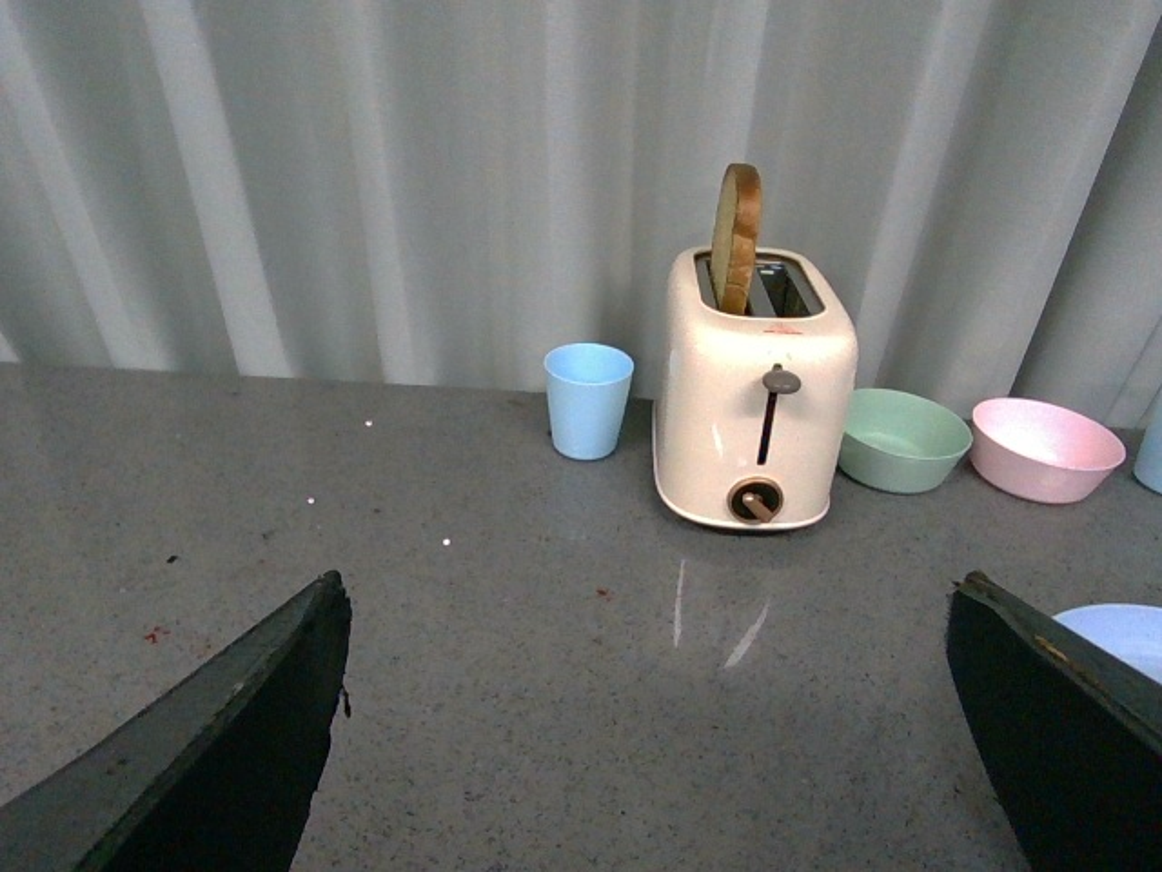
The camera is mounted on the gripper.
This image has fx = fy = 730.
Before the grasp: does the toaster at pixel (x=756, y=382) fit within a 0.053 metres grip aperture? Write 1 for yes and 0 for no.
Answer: 0
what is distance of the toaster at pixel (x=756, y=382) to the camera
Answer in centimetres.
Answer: Approx. 48.1 centimetres.
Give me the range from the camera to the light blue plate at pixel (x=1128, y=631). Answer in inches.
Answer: Approx. 17.4 inches.
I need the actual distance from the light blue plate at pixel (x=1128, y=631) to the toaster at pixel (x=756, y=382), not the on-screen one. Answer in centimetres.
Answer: Approx. 27.4 centimetres.
